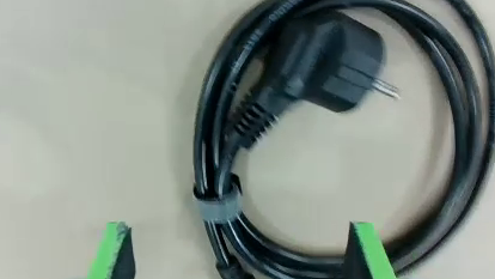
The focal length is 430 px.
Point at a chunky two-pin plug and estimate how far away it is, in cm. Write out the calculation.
Pixel: (323, 61)
Edge pixels: (251, 89), (382, 45)
Span in the image = sqrt((382 - 251)^2 + (89 - 45)^2) = 138 px
Physical span ≈ 5.4 cm
Depth = focal length * physical span / span in the image = 430 * 5.4 / 138 = 16.8 cm
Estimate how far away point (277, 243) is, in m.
0.212
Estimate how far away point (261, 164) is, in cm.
19.9
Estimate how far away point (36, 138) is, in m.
0.195
